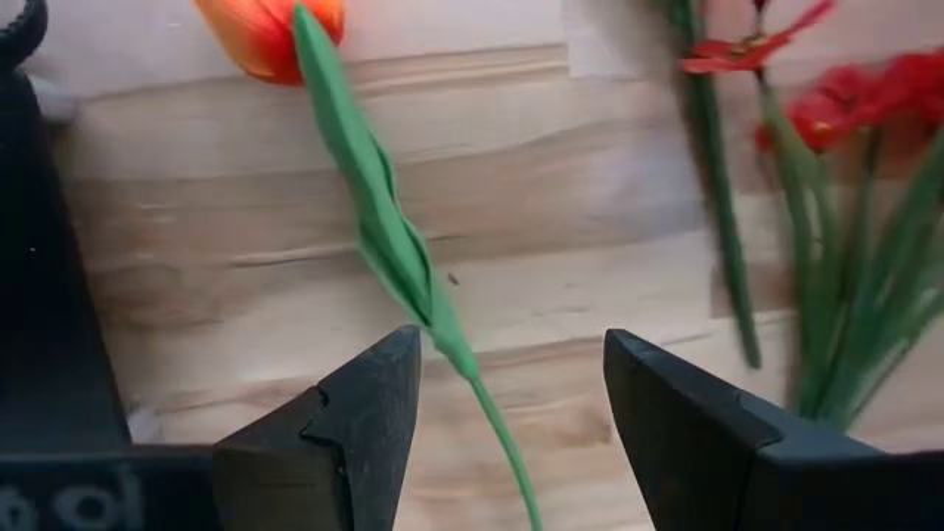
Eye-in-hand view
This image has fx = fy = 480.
Prompt: How far is the orange-headed flower at pixel x=266, y=30 from the tool's pointing line, up or down, in the wrist camera image?
A: up by 7.1 cm
B: down by 7.1 cm
Response: A: up by 7.1 cm

Prompt: I need to line up with the orange-headed flower at pixel x=266, y=30. How far sideways?
A: left by 6.2 cm
B: right by 6.2 cm
Response: A: left by 6.2 cm

Prompt: Looking down the gripper's axis, how far ahead of the tips is the orange-headed flower at pixel x=266, y=30?
A: 7.2 cm
B: 3.4 cm
C: 10.5 cm
D: 4.9 cm
Response: B: 3.4 cm

